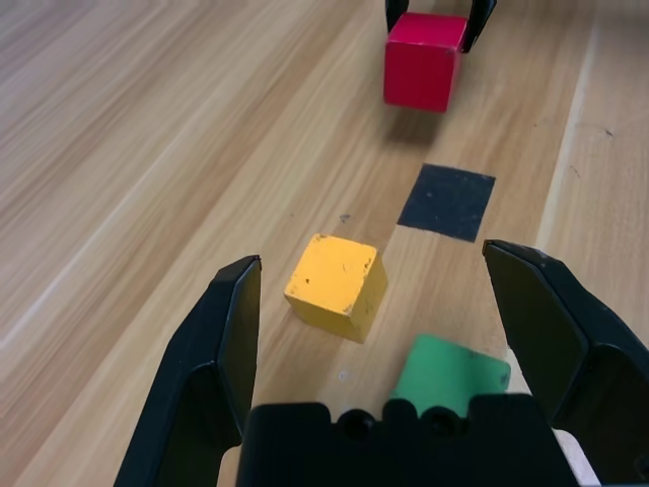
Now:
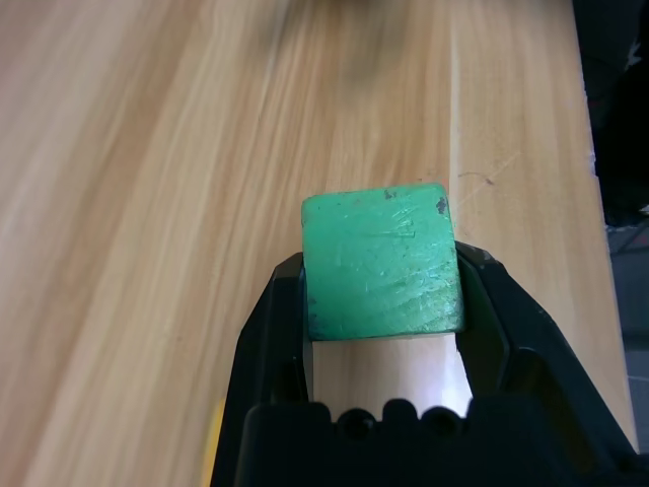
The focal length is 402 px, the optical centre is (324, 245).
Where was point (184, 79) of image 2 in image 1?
[341, 43]
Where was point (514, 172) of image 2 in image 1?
[639, 128]
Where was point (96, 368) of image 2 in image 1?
[225, 223]
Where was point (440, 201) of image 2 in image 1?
moved
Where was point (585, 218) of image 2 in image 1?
out of view
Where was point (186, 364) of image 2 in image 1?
[293, 231]
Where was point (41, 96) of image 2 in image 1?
[234, 48]
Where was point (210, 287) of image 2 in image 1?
[327, 182]
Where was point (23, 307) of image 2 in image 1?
[185, 176]
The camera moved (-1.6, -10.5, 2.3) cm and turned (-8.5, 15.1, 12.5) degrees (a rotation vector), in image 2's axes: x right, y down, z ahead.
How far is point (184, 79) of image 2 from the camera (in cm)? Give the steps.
Match in image 1: (341, 43)
Lens distortion: small
Corrected for the turn = (341, 43) rotated by (8.5, -15.1, -12.5) degrees = (172, -35)
Shift in y = -35 − 79 = -114 px
Pixels from centre = -35 − 245 = -280 px
Depth = (focal length × move down − pixels from centre × move ahead) / shift = (402 × (-10.5) − (-280) × 2.3) / (-114) = (-4221 − (-644)) / (-114) = -3577 / (-114) = 31.4 cm
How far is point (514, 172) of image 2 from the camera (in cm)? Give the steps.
Match in image 1: (639, 128)
Lens distortion: small
Corrected for the turn = (639, 128) rotated by (8.5, -15.1, -12.5) degrees = (474, 32)
Shift in y = 32 − 172 = -140 px
Pixels from centre = 32 − 245 = -213 px
Depth = (focal length × move down − pixels from centre × move ahead) / shift = (402 × (-10.5) − (-213) × 2.3) / (-140) = (-4221 − (-489.9)) / (-140) = -3731.1 / (-140) = 26.7 cm
